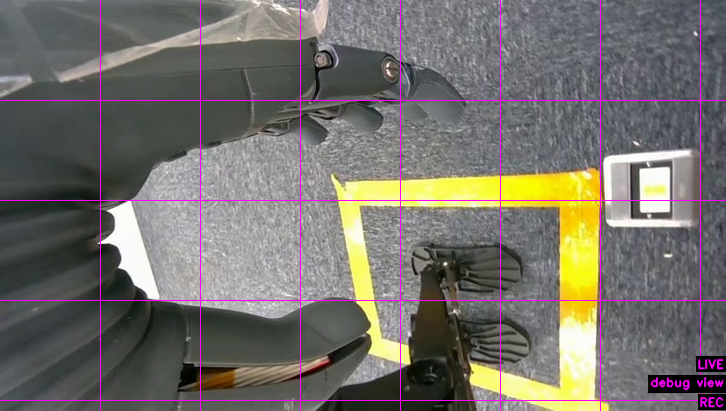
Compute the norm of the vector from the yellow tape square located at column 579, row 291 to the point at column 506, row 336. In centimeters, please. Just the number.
18.5
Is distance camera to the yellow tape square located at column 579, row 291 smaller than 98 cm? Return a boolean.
true
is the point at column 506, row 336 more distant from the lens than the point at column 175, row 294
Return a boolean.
false
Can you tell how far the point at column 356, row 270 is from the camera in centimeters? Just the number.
102.1
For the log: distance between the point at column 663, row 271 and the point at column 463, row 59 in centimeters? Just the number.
50.5
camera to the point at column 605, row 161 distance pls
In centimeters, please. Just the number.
61.2
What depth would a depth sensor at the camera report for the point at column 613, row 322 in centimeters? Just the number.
68.0
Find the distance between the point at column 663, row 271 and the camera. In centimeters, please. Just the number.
61.1
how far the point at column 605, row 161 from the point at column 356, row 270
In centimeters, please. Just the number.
64.0
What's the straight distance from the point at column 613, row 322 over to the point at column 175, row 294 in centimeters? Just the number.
174.3
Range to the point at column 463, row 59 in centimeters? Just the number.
69.3
